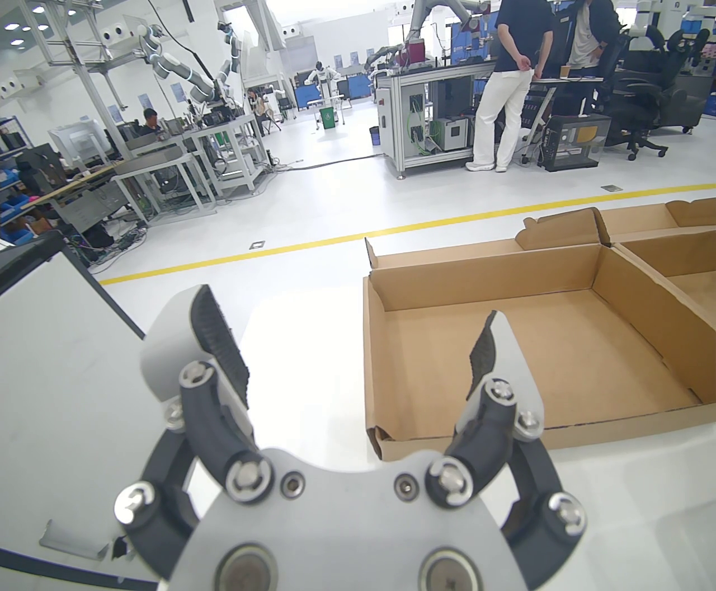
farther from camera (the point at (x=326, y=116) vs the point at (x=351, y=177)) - the point at (x=326, y=116)
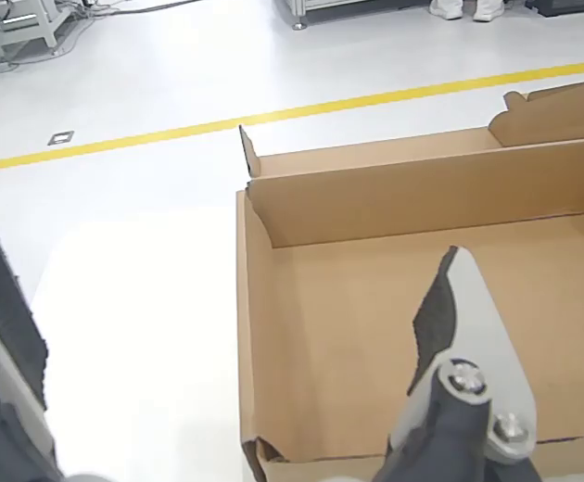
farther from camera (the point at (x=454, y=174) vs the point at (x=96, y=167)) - the point at (x=96, y=167)
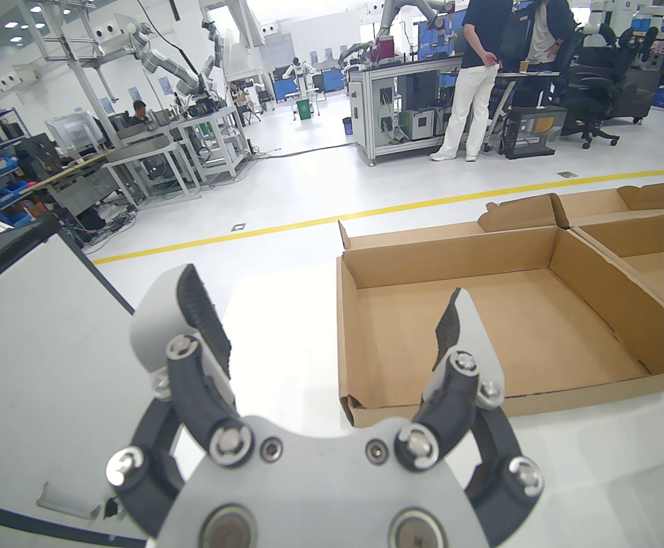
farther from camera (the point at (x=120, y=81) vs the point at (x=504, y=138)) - the point at (x=120, y=81)
